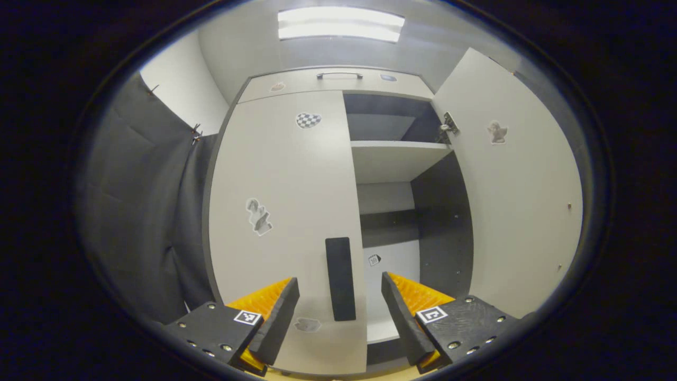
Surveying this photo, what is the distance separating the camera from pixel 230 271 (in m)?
0.20

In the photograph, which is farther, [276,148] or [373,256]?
[373,256]

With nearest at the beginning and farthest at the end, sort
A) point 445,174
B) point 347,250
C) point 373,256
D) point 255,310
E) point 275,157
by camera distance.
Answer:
point 255,310 < point 347,250 < point 275,157 < point 445,174 < point 373,256

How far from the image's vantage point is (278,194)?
241mm

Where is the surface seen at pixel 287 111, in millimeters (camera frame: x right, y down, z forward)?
(-99, -187, 293)

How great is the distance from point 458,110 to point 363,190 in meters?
0.41

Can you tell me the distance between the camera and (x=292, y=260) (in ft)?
0.70

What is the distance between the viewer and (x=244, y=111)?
29.6 cm

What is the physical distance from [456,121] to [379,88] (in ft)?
0.68

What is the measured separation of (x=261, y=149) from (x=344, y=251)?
0.751 ft

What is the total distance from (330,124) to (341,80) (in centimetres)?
19.0

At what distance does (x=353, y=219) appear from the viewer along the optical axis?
232 mm

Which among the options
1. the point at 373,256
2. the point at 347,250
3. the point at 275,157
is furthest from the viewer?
the point at 373,256

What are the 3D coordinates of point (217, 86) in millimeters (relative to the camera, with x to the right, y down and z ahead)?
(-1547, -1567, 1318)

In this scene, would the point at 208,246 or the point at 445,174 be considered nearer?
the point at 208,246

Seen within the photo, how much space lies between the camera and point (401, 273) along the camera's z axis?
0.51m

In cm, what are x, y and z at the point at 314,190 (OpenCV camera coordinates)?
(-3.3, -0.6, 24.4)

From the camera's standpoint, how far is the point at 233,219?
8.98 inches

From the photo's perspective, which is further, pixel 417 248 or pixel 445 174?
pixel 417 248

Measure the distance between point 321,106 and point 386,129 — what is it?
29.3 cm

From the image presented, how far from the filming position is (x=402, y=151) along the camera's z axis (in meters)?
0.34

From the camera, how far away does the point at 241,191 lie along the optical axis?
0.24 meters
